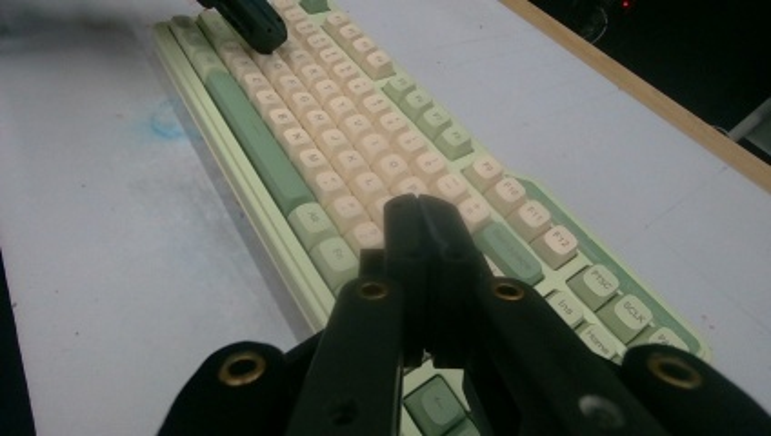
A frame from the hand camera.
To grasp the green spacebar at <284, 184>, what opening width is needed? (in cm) Roughly 1.7cm.
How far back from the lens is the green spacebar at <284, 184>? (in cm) Roughly 20.3cm.
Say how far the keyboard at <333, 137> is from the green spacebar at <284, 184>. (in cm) Roughly 4.4cm.
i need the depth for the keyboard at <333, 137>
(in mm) Roughly 228mm.
